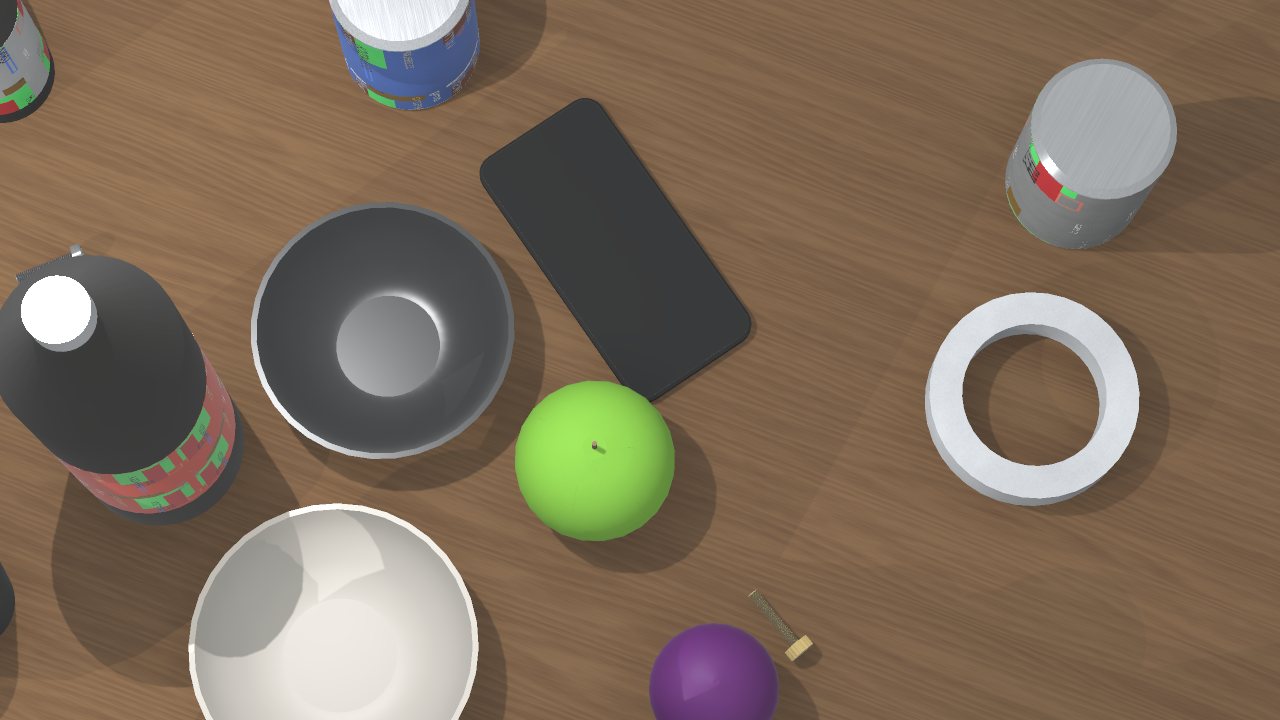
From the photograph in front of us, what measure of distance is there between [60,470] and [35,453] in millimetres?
16

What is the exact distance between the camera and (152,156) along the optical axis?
162.6 cm

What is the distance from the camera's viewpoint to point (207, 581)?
153.4 centimetres

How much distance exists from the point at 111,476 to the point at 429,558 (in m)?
0.188

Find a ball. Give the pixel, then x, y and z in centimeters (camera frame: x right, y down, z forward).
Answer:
(714, 676), at (3.7, 15.8, 150.3)

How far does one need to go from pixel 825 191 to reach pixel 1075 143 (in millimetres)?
162

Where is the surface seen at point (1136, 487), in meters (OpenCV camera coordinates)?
(0.263, 0.067, 1.593)

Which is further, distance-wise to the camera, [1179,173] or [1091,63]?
[1179,173]

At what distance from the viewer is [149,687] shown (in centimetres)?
156.5

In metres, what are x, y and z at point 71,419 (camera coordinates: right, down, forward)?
(-0.254, 0.027, 1.343)

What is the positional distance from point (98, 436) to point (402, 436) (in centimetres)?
25.2

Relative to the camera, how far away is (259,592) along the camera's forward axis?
1.562 metres

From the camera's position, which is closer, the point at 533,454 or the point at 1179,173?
the point at 533,454

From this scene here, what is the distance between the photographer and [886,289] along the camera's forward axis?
1.615 m

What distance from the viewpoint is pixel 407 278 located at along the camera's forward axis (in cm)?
160.7

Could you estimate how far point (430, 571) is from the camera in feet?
5.098

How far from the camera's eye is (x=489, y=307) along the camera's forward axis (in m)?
1.584
